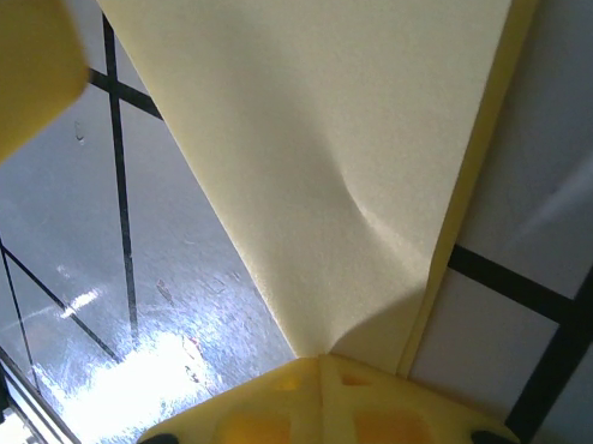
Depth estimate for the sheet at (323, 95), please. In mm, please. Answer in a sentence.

The estimated depth of the sheet at (323, 95) from the camera is 67 millimetres.

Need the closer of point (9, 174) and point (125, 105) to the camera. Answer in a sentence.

From the camera's viewpoint, the closer of point (9, 174) and point (125, 105) is point (125, 105).

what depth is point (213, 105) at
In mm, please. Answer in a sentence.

The camera is separated from point (213, 105) by 84 millimetres.

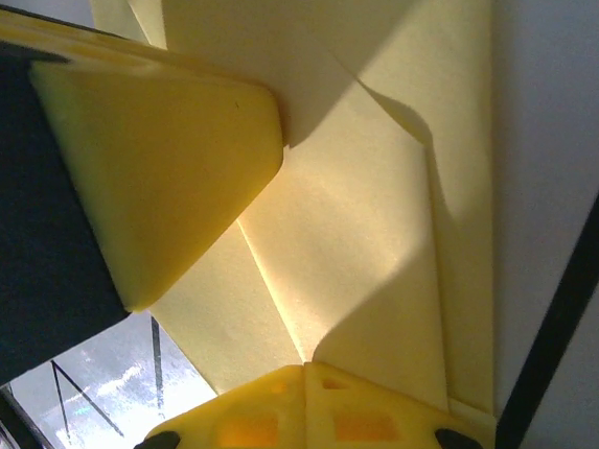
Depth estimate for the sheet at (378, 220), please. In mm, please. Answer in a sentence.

The estimated depth of the sheet at (378, 220) from the camera is 71 millimetres.

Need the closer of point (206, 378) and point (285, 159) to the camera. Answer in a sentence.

From the camera's viewpoint, the closer of point (206, 378) and point (285, 159) is point (285, 159).

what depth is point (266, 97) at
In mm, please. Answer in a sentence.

The camera is separated from point (266, 97) by 72 millimetres.

